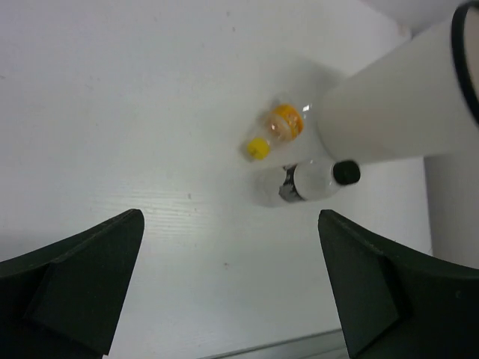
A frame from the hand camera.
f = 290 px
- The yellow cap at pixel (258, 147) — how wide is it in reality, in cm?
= 3.2
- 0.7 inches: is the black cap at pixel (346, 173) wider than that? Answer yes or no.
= Yes
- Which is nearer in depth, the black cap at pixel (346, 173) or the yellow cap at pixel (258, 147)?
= black cap
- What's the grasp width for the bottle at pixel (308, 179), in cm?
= 5.2
